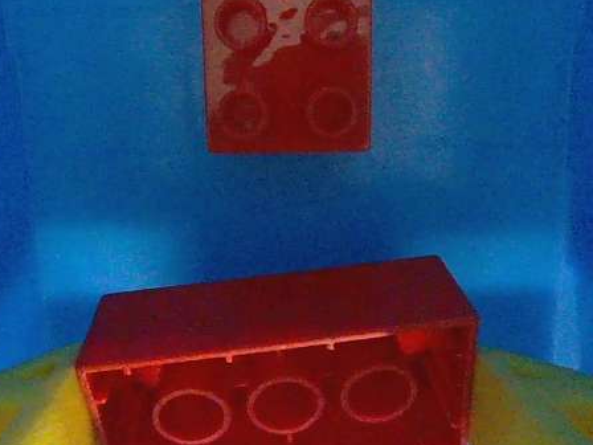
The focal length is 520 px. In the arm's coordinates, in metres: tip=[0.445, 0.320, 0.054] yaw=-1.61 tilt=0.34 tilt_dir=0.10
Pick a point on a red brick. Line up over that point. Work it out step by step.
Red brick: at (277, 368)
Where the gripper would land: (286, 375)
Error right in the picture ≈ -0.001 m
Error up in the picture ≈ 0.004 m
Picture right, in the arm's axes = (cos(yaw), sin(yaw)) = (cos(-1.61), sin(-1.61)) = (-0.039, -0.999)
Picture up, in the arm's axes = (-sin(yaw), cos(yaw)) = (0.999, -0.039)
Move = error right × picture right + error up × picture up = -0.001 × (-0.039, -0.999) + 0.004 × (0.999, -0.039) = (0.004, 0.001) m
New position = tip + move = (0.445, 0.320) + (0.004, 0.001) = (0.449, 0.321) m
Distance to move = √(0.004² + 0.001²) = 0.004 m
Lined up before the move (within 0.02 m)? 0.004 < 0.02, so yes
